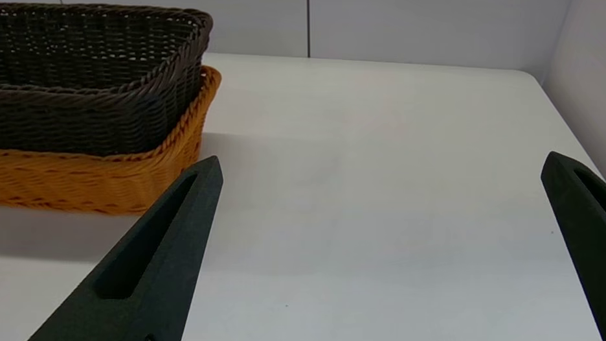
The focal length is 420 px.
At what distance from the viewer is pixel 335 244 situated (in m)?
0.370

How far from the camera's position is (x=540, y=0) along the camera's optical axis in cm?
58.3

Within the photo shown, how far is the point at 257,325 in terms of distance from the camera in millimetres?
310

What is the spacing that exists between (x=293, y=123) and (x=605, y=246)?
1.507 feet

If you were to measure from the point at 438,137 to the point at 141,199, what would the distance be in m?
0.332

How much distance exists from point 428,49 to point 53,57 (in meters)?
0.508

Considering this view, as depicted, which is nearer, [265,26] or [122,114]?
[122,114]

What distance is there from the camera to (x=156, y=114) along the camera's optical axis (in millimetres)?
364

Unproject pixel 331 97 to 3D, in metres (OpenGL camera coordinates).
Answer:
(0.040, 0.100, -0.580)

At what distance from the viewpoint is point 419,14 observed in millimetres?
625

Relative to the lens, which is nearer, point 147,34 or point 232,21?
point 147,34

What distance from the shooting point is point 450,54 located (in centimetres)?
65.4

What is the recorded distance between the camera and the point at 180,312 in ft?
0.299

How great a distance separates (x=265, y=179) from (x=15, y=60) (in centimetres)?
32.6

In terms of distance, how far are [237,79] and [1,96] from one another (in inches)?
13.13

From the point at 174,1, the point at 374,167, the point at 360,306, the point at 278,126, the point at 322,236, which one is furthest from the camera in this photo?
the point at 174,1

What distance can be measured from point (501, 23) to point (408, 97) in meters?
0.200

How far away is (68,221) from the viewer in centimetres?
40.9

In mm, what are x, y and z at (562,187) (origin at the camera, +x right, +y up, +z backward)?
(68, -4, -103)

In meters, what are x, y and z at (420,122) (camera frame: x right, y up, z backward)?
(0.150, 0.060, -0.521)

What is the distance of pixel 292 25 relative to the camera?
2.185 ft

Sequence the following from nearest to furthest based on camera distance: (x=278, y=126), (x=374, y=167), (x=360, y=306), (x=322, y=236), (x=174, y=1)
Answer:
1. (x=360, y=306)
2. (x=322, y=236)
3. (x=374, y=167)
4. (x=278, y=126)
5. (x=174, y=1)

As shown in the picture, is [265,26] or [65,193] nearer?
[65,193]
